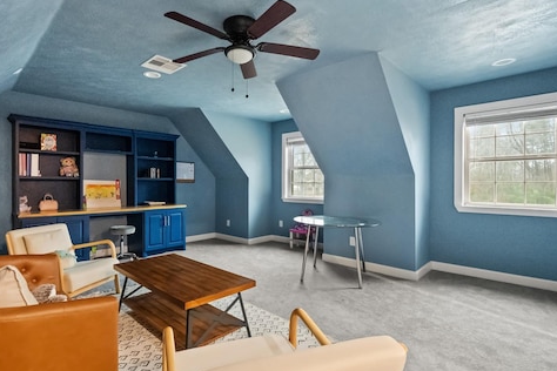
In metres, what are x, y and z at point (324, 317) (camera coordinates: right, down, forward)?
(0.40, 1.19, 2.77)

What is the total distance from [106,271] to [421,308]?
305 centimetres

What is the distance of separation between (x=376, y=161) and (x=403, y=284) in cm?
154

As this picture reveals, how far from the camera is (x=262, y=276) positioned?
3.88 m

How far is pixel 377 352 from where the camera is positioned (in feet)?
2.54

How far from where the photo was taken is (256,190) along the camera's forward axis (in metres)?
6.10

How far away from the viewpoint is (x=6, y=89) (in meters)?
3.55

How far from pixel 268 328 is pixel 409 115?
9.45 ft

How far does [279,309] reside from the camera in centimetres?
292

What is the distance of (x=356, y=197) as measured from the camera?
445cm

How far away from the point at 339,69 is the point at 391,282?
2.57m

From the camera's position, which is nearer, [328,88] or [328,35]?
[328,35]

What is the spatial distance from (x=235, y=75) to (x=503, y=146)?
338 centimetres

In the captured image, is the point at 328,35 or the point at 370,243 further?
the point at 370,243

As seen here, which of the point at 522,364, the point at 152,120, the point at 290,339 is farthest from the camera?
the point at 152,120

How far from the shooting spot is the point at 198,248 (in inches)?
213

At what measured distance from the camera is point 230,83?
12.8ft

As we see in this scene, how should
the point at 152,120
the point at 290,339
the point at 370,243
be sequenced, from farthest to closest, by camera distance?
the point at 152,120
the point at 370,243
the point at 290,339

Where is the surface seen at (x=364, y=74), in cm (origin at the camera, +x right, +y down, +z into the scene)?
(90, -118, 332)

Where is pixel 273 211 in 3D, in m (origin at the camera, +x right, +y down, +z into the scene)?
(-0.14, 0.55, 6.33)

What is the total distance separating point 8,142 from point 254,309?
3989 millimetres

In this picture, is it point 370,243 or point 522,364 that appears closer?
point 522,364

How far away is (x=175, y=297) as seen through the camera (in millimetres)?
1933
